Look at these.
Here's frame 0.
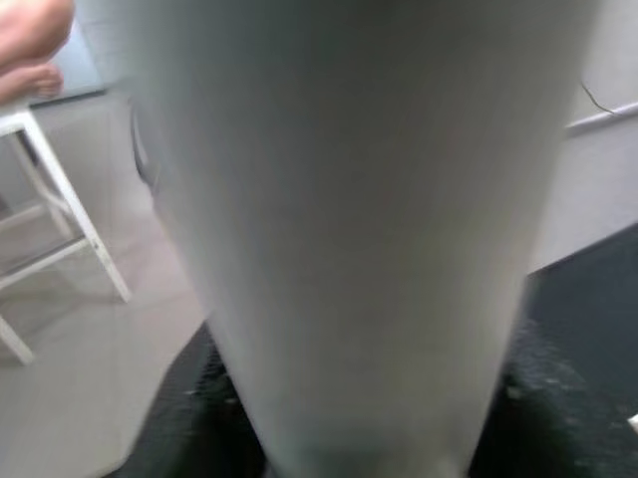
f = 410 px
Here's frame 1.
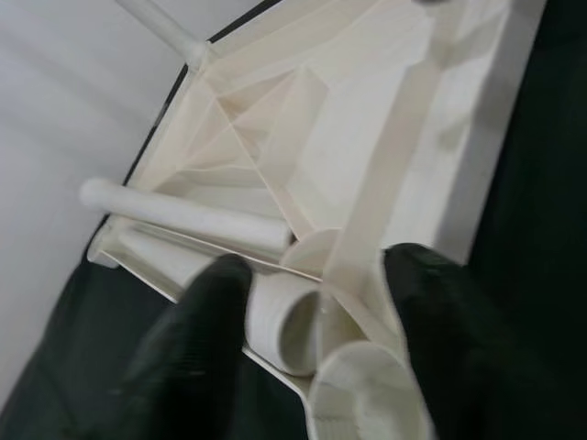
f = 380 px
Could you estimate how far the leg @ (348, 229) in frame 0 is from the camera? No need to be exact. 6cm.
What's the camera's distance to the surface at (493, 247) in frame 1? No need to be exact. 17cm.
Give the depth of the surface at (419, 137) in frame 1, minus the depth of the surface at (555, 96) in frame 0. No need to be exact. 12cm.
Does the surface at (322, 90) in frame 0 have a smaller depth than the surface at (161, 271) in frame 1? Yes.
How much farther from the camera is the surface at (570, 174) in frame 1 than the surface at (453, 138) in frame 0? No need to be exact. 9cm.
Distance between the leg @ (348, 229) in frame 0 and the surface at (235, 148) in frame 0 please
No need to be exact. 2cm.
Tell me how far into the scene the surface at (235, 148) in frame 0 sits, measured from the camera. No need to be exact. 7cm.
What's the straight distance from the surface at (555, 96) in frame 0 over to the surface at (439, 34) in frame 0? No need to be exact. 2cm.
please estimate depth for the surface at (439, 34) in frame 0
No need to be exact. 6cm.
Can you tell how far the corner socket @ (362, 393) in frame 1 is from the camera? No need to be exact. 14cm.
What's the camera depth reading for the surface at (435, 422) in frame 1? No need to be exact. 7cm.
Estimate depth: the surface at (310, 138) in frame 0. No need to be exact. 7cm.
